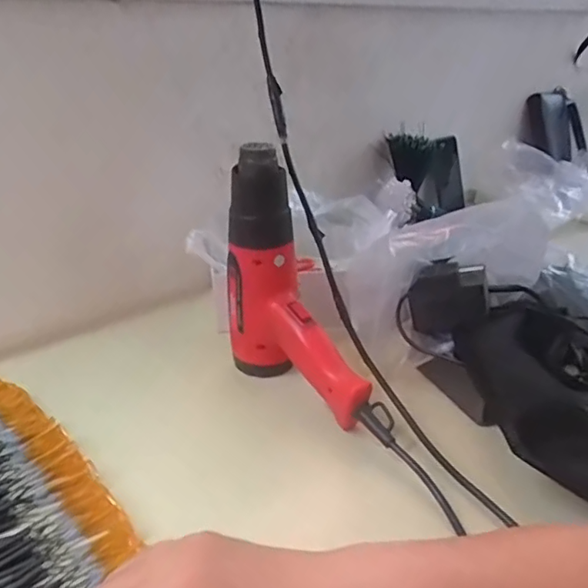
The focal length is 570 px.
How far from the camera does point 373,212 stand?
32.67 inches

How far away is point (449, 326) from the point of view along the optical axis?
587mm

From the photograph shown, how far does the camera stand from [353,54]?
2.862 feet

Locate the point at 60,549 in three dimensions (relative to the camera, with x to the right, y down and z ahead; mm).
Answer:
(-168, 184, 407)

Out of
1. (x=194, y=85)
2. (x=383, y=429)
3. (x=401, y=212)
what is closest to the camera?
(x=383, y=429)

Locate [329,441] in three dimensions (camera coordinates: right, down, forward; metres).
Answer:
(0.032, 0.137, 0.525)

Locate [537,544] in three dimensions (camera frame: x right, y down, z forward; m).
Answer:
(0.126, 0.130, 0.293)

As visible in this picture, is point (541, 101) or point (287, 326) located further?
point (541, 101)

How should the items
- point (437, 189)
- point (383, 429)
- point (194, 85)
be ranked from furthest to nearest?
1. point (437, 189)
2. point (194, 85)
3. point (383, 429)

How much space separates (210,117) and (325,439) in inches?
17.68

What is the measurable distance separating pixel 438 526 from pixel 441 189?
80.8 centimetres

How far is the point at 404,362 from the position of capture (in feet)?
2.000

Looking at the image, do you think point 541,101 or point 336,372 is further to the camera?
point 541,101

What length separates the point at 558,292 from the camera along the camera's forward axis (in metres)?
0.624

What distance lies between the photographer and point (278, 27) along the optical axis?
30.56 inches

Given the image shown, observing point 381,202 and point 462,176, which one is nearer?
point 381,202

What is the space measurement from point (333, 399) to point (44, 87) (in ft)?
1.555

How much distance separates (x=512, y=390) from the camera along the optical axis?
1.609 feet

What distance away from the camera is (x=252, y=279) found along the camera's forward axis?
1.864ft

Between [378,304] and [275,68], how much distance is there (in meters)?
0.393

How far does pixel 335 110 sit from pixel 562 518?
0.669m

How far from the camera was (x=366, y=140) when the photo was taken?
95.4 centimetres

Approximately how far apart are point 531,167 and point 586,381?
2.529 ft
